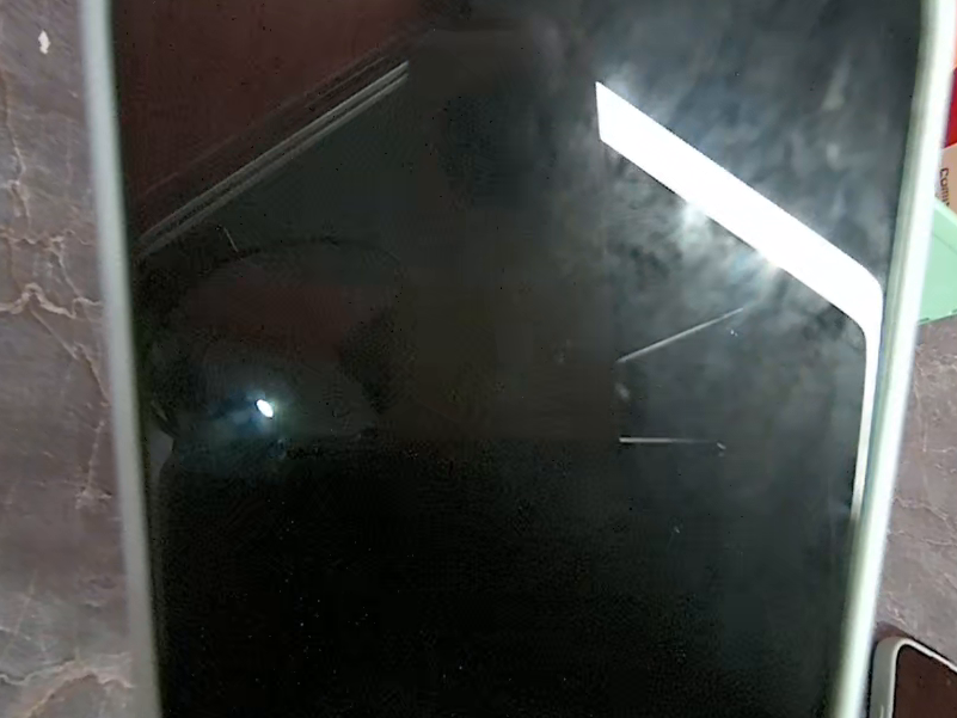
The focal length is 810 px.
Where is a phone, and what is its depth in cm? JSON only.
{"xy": [522, 92], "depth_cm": 7.0}
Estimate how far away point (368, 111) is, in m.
0.070
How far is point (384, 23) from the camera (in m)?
0.069
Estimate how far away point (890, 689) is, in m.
0.368
